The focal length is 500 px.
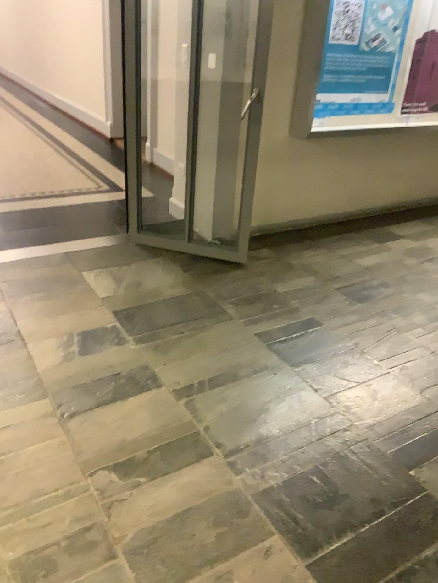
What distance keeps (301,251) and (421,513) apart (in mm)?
2174

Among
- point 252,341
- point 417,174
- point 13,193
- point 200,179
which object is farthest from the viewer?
point 417,174

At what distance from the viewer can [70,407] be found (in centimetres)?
202

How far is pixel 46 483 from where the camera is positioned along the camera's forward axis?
169cm

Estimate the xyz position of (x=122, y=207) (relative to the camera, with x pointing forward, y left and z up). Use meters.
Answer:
(3.76, 0.73, 0.63)

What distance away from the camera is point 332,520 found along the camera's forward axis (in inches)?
64.7

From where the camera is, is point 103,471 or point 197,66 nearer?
point 103,471

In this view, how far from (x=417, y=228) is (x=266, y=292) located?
188 cm

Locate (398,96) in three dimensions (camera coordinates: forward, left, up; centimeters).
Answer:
(392, -140, 153)

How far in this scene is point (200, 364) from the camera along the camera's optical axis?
2.33 meters

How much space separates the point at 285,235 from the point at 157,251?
105cm

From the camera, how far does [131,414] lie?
2015mm

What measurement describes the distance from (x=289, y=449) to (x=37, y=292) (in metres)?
1.67

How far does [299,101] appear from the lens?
11.1 feet

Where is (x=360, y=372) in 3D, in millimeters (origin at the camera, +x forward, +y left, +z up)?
(2383, -670, -383)

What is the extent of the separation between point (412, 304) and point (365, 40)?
6.30 ft

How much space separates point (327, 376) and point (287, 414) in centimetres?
35

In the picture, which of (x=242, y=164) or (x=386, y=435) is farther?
(x=242, y=164)

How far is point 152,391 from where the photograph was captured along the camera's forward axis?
215cm

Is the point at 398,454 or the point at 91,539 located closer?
the point at 91,539

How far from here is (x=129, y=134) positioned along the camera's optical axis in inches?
135

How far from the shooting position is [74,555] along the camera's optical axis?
58.0 inches

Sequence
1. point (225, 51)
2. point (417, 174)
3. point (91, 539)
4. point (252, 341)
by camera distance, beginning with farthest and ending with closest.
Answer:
1. point (417, 174)
2. point (225, 51)
3. point (252, 341)
4. point (91, 539)
